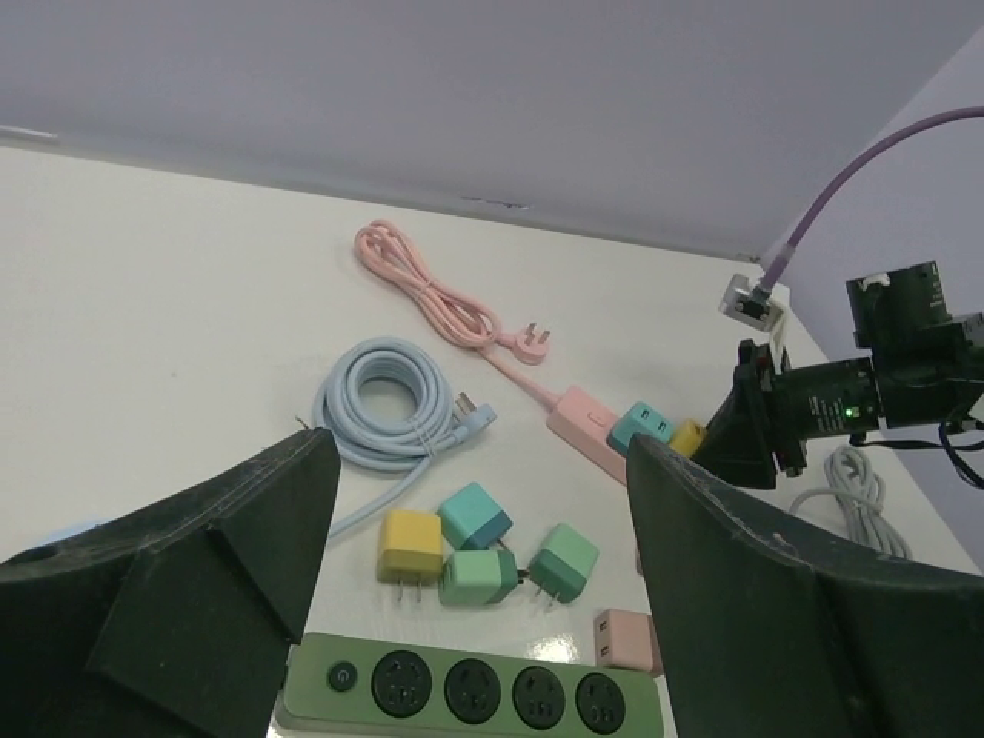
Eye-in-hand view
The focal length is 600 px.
If I drag the yellow plug seen at (411, 549) straight away from the teal plug seen at (561, 568), which way does it move in the image, left or right?
=> left
After turning the image a quarter turn clockwise, would the yellow plug seen at (411, 549) sit below or above the teal plug seen at (561, 568)?
=> above
